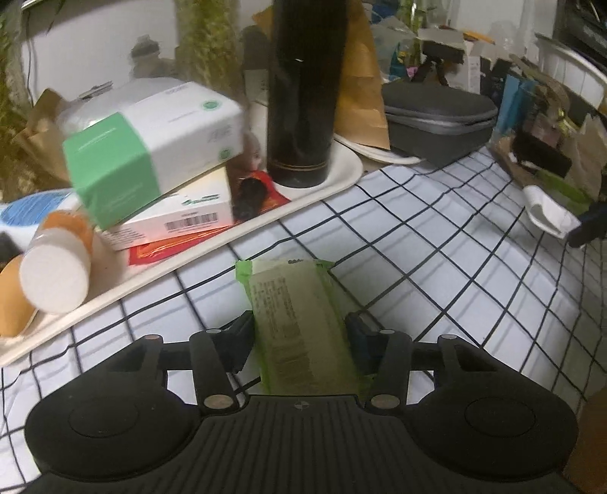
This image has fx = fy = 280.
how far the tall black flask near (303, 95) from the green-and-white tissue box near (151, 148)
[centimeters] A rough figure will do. approx 12 centimeters
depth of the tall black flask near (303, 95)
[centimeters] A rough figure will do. Roughly 20 centimeters from the viewpoint.
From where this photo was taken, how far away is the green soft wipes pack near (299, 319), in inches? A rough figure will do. It's 6 inches away.
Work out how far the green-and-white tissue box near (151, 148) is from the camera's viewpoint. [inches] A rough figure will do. The green-and-white tissue box near (151, 148) sits about 6 inches away.
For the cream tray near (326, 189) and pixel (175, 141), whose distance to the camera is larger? the cream tray near (326, 189)
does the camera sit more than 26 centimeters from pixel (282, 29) No.
